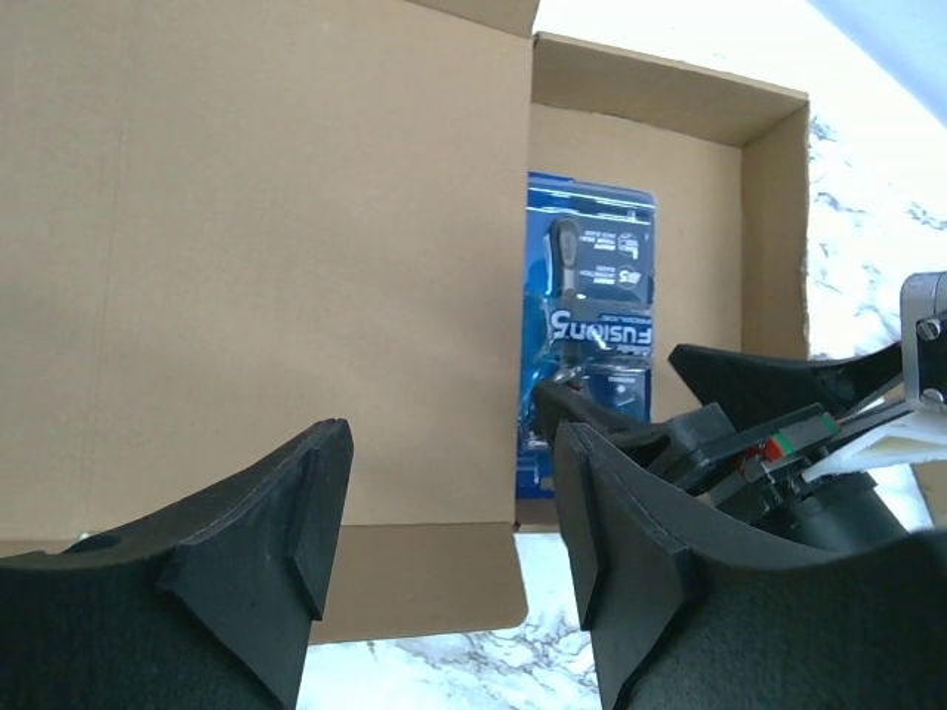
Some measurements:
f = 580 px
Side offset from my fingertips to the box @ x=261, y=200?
Probably 0.087 meters left.
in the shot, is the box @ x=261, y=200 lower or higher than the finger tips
In the shot, the box @ x=261, y=200 appears higher than the finger tips.
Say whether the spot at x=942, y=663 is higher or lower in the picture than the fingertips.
The spot at x=942, y=663 is lower in the picture.
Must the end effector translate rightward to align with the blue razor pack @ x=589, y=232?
Yes.
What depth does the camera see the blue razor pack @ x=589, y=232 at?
Roughly 0.371 meters from the viewpoint.
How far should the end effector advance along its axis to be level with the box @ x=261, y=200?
Looks like 0.132 meters.
